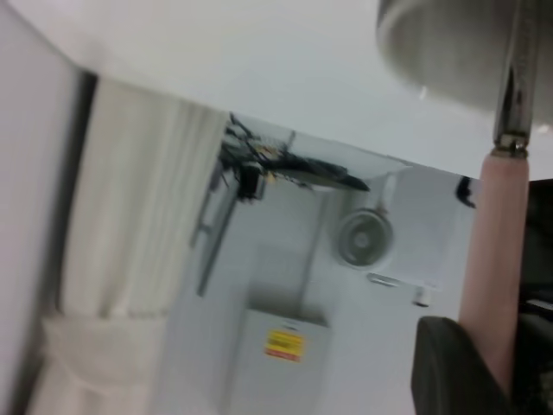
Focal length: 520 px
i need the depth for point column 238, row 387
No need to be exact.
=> 3.2 metres
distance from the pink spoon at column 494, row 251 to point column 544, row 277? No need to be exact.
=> 2.7 metres
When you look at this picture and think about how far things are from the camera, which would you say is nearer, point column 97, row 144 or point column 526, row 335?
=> Point column 526, row 335
